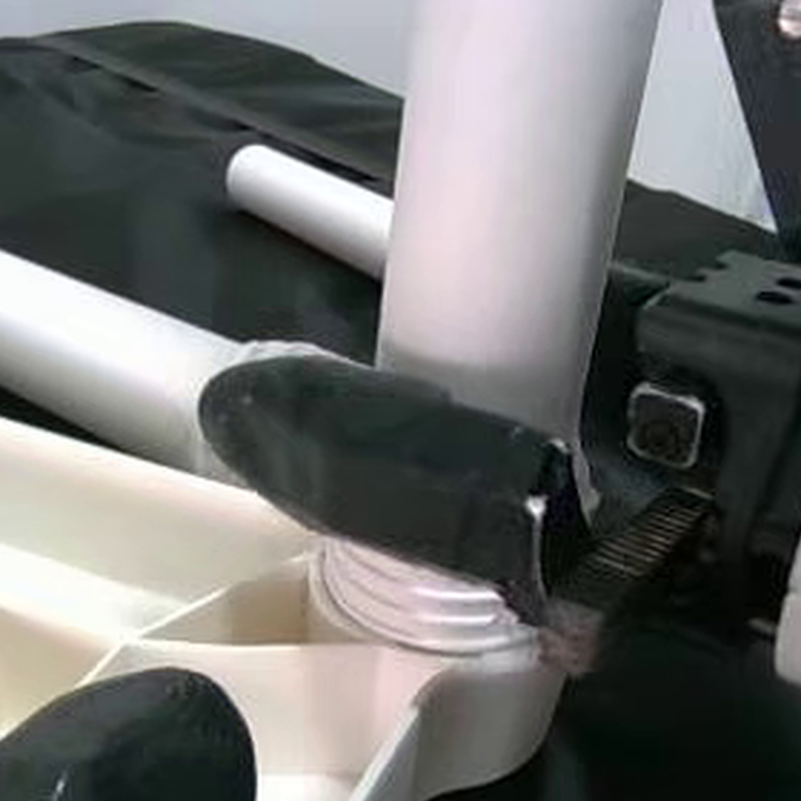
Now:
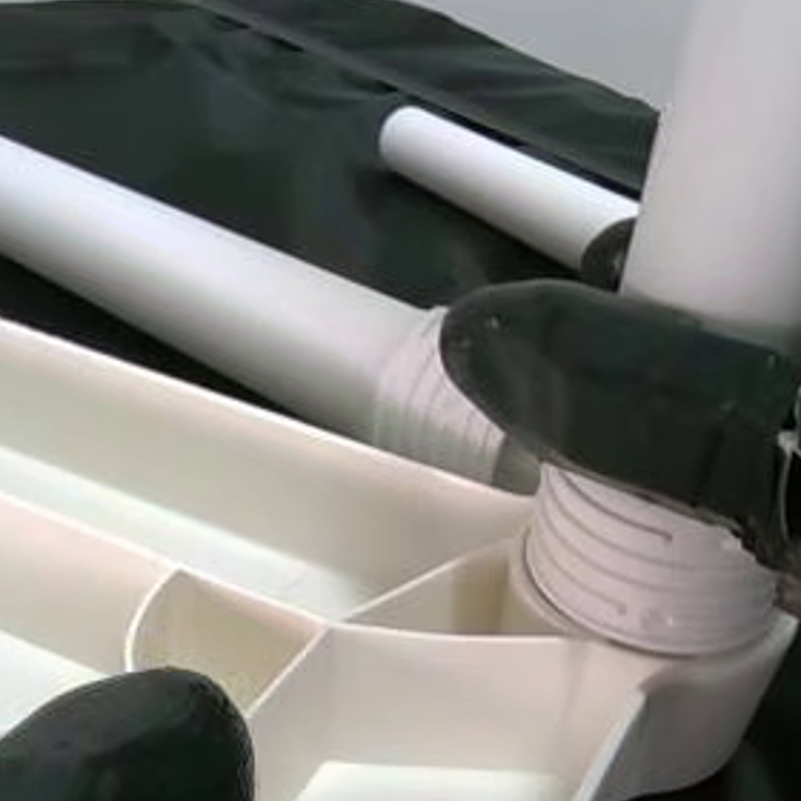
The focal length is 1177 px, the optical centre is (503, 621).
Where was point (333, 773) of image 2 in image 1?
hidden
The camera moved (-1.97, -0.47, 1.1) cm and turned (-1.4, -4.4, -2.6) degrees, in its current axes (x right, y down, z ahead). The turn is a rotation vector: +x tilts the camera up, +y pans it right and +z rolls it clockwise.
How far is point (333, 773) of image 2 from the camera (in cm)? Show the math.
Match in image 1: hidden, so can't triangulate
Depth by eye ≈ 18.4 cm
